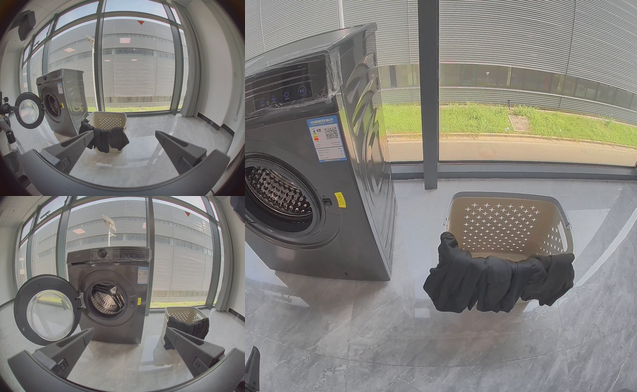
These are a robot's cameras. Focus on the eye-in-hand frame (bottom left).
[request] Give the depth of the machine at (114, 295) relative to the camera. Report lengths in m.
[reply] 0.558
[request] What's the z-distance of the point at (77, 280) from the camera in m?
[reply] 0.507
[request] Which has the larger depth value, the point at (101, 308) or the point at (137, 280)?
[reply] point at (101, 308)
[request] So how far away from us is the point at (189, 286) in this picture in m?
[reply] 1.063
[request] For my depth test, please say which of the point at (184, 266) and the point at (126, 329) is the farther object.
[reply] point at (184, 266)
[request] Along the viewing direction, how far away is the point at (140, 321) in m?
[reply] 0.565
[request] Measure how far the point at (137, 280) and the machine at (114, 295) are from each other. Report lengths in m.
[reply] 0.207
